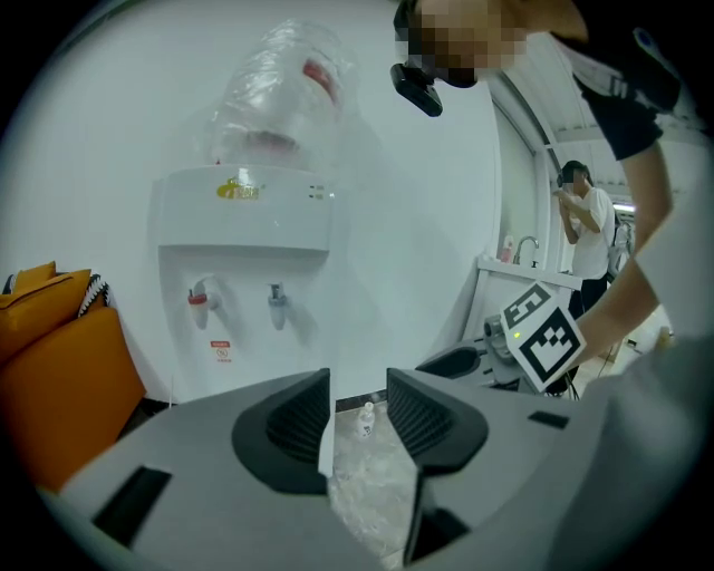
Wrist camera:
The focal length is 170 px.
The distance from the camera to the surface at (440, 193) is 625 mm.
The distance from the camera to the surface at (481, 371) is 142 mm.
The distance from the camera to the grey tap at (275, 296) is 198 mm.
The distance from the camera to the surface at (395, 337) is 699 mm.
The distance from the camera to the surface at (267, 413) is 59 mm.
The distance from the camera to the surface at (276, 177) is 180 mm.
